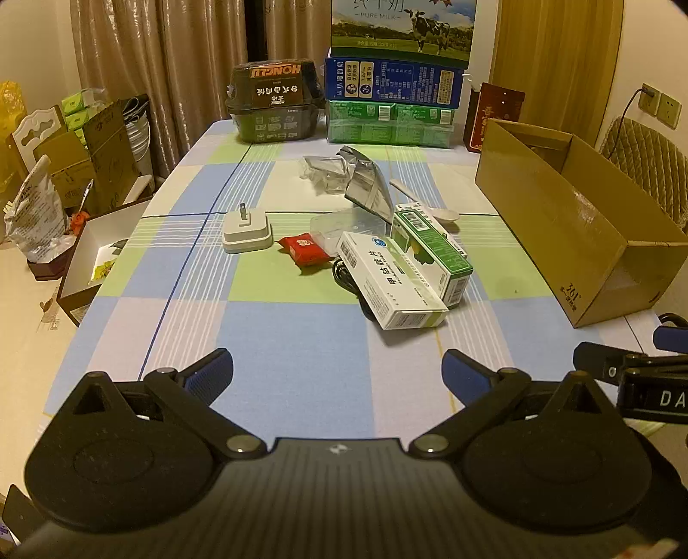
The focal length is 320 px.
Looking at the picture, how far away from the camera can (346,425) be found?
9.83 inches

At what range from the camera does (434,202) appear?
47.7 cm

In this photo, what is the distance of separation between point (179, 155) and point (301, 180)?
3.809ft

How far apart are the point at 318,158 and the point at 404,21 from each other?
1.029 ft

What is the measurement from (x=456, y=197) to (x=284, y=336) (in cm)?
36.0

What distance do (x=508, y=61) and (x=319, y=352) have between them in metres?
0.874

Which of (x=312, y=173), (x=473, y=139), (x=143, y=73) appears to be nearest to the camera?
(x=312, y=173)

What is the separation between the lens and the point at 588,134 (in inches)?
30.93

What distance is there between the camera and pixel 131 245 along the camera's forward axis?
0.393 meters

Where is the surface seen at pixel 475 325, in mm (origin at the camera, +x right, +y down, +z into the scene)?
(144, 54, 320)

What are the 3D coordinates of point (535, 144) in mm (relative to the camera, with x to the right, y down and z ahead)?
(354, -237, 473)

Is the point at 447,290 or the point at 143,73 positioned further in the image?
the point at 143,73

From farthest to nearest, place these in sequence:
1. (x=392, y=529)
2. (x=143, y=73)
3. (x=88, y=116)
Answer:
(x=143, y=73), (x=88, y=116), (x=392, y=529)

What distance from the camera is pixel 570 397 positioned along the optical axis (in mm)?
68

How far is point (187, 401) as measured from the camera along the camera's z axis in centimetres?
7.3

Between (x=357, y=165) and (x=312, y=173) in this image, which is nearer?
(x=357, y=165)

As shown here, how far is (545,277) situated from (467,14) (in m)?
0.488

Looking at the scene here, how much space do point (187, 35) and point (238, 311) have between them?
4.077 feet

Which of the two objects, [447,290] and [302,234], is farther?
[302,234]

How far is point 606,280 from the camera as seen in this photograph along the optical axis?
261mm

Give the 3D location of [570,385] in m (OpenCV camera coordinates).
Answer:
(0.065, 0.031, 0.070)

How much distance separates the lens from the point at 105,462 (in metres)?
0.043

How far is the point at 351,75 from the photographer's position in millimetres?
520
